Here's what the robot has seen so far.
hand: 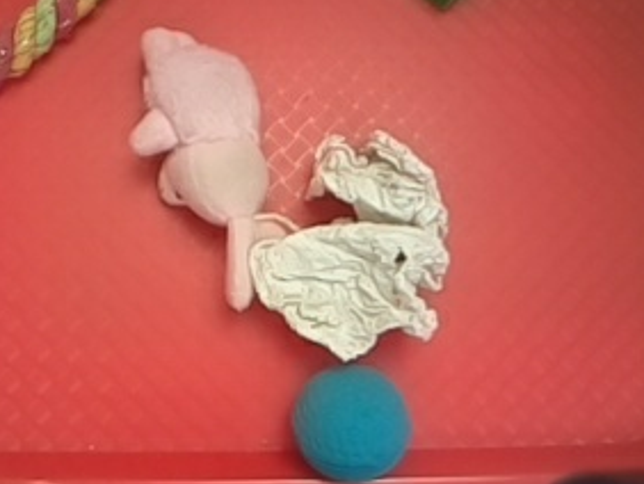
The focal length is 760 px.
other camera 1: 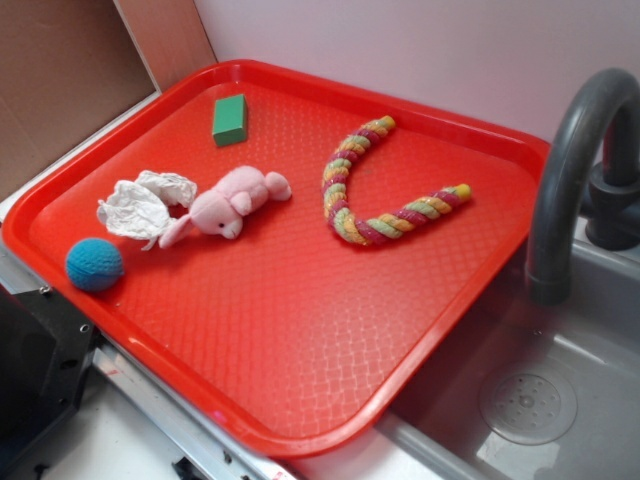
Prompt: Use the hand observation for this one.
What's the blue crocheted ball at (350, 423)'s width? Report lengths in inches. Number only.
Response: 1.6

